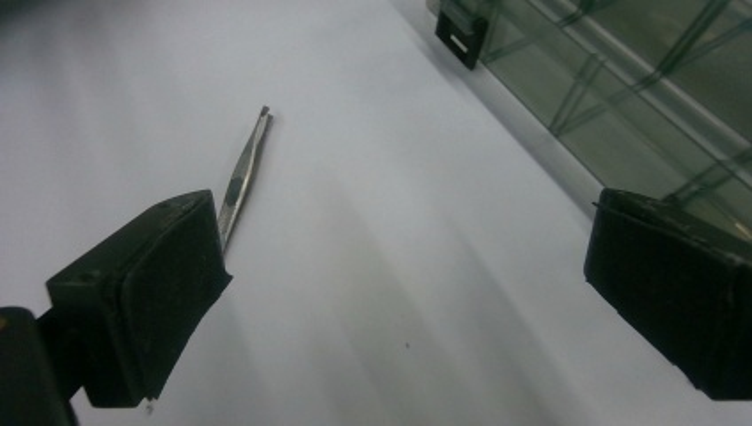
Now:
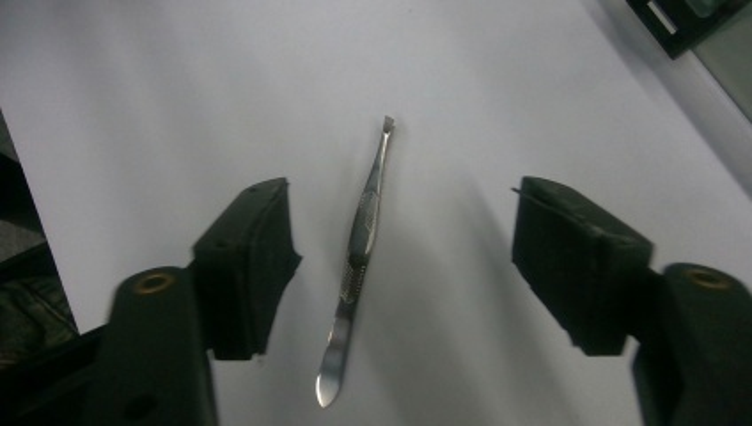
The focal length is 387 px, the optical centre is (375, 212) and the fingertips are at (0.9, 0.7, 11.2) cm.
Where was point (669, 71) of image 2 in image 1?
[473, 80]
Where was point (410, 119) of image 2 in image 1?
[284, 113]
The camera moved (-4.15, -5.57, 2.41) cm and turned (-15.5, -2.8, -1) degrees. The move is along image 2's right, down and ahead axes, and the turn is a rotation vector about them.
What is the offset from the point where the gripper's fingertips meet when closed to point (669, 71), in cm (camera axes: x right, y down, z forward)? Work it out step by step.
Same point in image 1: (473, 80)
Lens distortion: small
Without the rotation = (473, 80) rotated by (15.5, 2.8, 1) degrees = (513, -53)
Shift in x = 513 − 669 = -156 px
Pixels from centre = 513 − 375 = 138 px
Depth = (focal length × move right − pixels from centre × move ahead) / shift = (387 × (-4.15) − 138 × 2.41) / (-156) = (-1606.05 − 332.58) / (-156) = -1938.63 / (-156) = 12.4 cm
Right of the camera = (x − centre x) × depth / focal length = (669 − 375) × 12.4 / 387 = 9.4 cm
Down from the camera = (y − centre y) × depth / focal length = (71 − 212) × 12.4 / 387 = -4.5 cm
Offset = (right, down, depth) − fingertips = (9.4, -4.5, 12.4) − (0.9, 0.7, 11.2) = (8.5, -5.2, 1.2) cm
Between the fingers? no
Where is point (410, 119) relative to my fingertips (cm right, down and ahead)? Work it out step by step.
Same point in image 1: (284, 113)
Lens distortion: small
Without the rotation = (284, 113) rotated by (15.5, 2.8, 1) degrees = (297, -10)
Shift in y = -10 − 119 = -129 px
Pixels from centre = -10 − 212 = -222 px
Depth = (focal length × move down − pixels from centre × move ahead) / shift = (387 × (-5.57) − (-222) × 2.41) / (-129) = (-2155.59 − (-535.02)) / (-129) = -1620.57 / (-129) = 12.6 cm
Right of the camera = (x − centre x) × depth / focal length = (410 − 375) × 12.6 / 387 = 1.1 cm
Down from the camera = (y − centre y) × depth / focal length = (119 − 212) × 12.6 / 387 = -3.0 cm
Offset = (right, down, depth) − fingertips = (1.1, -3.0, 12.6) − (0.9, 0.7, 11.2) = (0.2, -3.7, 1.4) cm
Between the fingers? no
